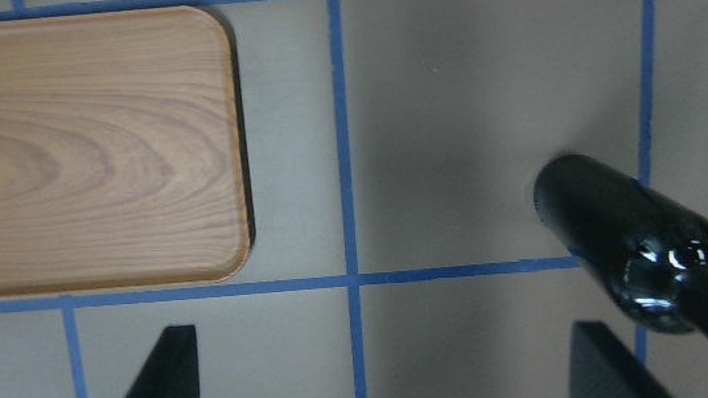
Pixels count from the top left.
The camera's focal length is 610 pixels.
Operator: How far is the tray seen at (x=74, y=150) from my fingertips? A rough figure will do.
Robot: 16 inches
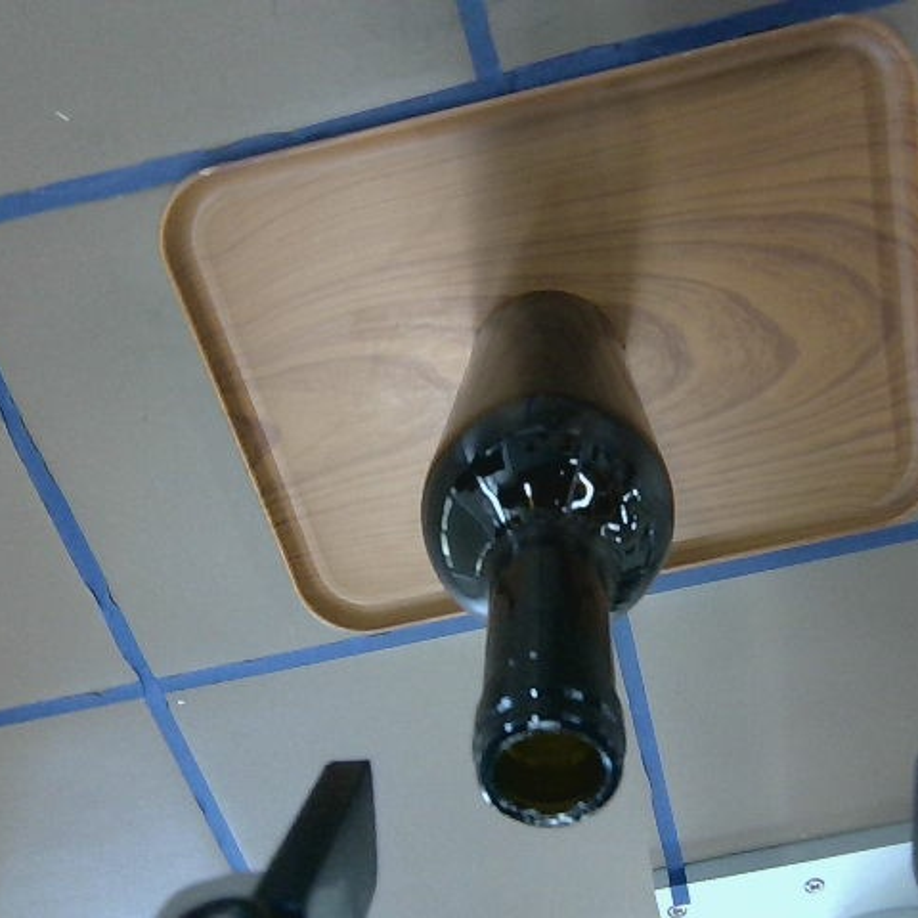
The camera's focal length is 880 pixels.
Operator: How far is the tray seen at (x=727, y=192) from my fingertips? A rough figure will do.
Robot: 11 inches
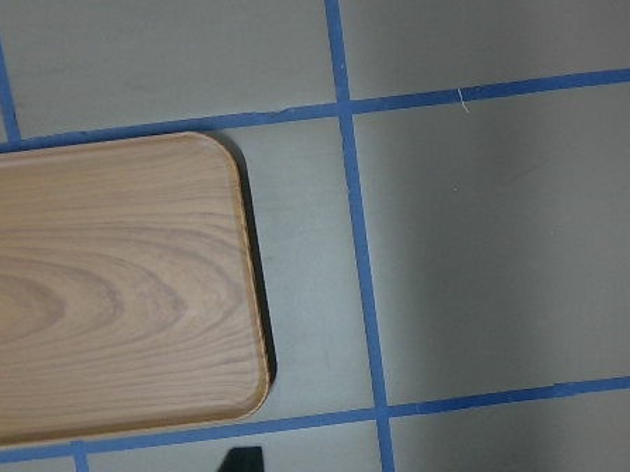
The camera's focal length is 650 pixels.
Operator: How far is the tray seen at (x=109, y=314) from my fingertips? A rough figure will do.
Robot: 16 inches
